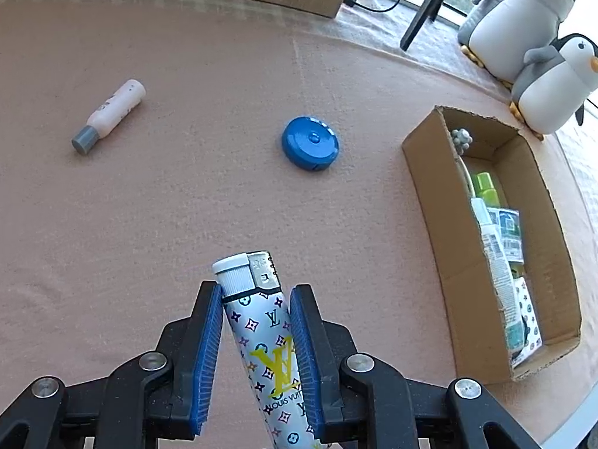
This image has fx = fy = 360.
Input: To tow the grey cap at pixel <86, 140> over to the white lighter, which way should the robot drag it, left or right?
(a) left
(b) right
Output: (b)
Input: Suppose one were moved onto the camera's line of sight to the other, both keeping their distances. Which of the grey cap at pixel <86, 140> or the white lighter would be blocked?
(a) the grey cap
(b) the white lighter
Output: (a)
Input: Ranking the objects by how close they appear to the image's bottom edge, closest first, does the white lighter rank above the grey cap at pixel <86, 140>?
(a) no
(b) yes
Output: (b)
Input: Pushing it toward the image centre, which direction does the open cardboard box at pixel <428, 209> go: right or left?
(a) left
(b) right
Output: (a)
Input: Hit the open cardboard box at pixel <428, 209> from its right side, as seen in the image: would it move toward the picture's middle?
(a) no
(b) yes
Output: (b)
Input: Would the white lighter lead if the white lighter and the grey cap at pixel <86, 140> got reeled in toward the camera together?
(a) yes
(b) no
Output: (a)
